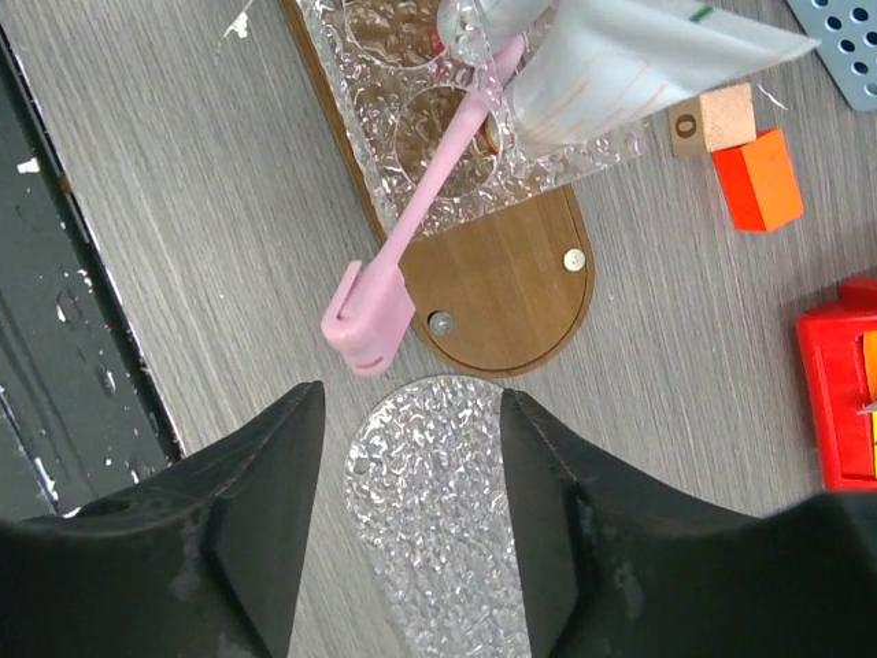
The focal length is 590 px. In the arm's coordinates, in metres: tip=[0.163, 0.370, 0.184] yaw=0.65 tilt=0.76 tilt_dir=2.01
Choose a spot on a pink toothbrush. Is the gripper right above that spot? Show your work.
Pink toothbrush: at (372, 313)
Where the gripper would land: (393, 377)
Error right in the picture ~ -0.007 m
Error up in the picture ~ 0.019 m
Picture right, in the arm's axes = (cos(yaw), sin(yaw)) = (cos(0.65), sin(0.65)) = (0.796, 0.605)
Picture up, in the arm's axes = (-sin(yaw), cos(yaw)) = (-0.605, 0.796)
Move = error right * picture right + error up * picture up = -0.007 * (0.796, 0.605) + 0.019 * (-0.605, 0.796) = (-0.017, 0.011) m
New position = tip + move = (0.163, 0.370) + (-0.017, 0.011) = (0.146, 0.381) m
Length of the move = sqrt((-0.017)**2 + 0.011**2) = 0.02025 m
Lined up (within 0.02 m)? 0.02025 >= 0.02, so no
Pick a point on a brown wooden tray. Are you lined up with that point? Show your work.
Brown wooden tray: at (507, 295)
Where the gripper would land: (393, 377)
Error right in the picture ~ 0.078 m
Error up in the picture ~ 0.011 m
Picture right, in the arm's axes = (cos(yaw), sin(yaw)) = (cos(0.65), sin(0.65)) = (0.796, 0.605)
Picture up, in the arm's axes = (-sin(yaw), cos(yaw)) = (-0.605, 0.796)
Move = error right * picture right + error up * picture up = 0.078 * (0.796, 0.605) + 0.011 * (-0.605, 0.796) = (0.055, 0.056) m
New position = tip + move = (0.163, 0.370) + (0.055, 0.056) = (0.218, 0.426) m
Length of the move = sqrt(0.055**2 + 0.056**2) = 0.078 m
Lined up (within 0.02 m)? 0.078 >= 0.02, so no
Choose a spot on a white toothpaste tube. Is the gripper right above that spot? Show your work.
White toothpaste tube: at (624, 62)
Where the gripper would land: (393, 377)
Error right in the picture ~ 0.053 m
Error up in the picture ~ 0.081 m
Picture right, in the arm's axes = (cos(yaw), sin(yaw)) = (cos(0.65), sin(0.65)) = (0.796, 0.605)
Picture up, in the arm's axes = (-sin(yaw), cos(yaw)) = (-0.605, 0.796)
Move = error right * picture right + error up * picture up = 0.053 * (0.796, 0.605) + 0.081 * (-0.605, 0.796) = (-0.007, 0.097) m
New position = tip + move = (0.163, 0.370) + (-0.007, 0.097) = (0.156, 0.467) m
Length of the move = sqrt((-0.007)**2 + 0.097**2) = 0.097 m
Lined up (within 0.02 m)? 0.097 >= 0.02, so no
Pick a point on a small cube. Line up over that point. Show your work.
Small cube: at (713, 121)
Where the gripper would land: (393, 377)
Error right in the picture ~ 0.183 m
Error up in the picture ~ 0.101 m
Picture right, in the arm's axes = (cos(yaw), sin(yaw)) = (cos(0.65), sin(0.65)) = (0.796, 0.605)
Picture up, in the arm's axes = (-sin(yaw), cos(yaw)) = (-0.605, 0.796)
Move = error right * picture right + error up * picture up = 0.183 * (0.796, 0.605) + 0.101 * (-0.605, 0.796) = (0.085, 0.191) m
New position = tip + move = (0.163, 0.370) + (0.085, 0.191) = (0.248, 0.561) m
Length of the move = sqrt(0.085**2 + 0.191**2) = 0.209 m
Lined up to begin with (within 0.02 m)? 0.209 >= 0.02, so no
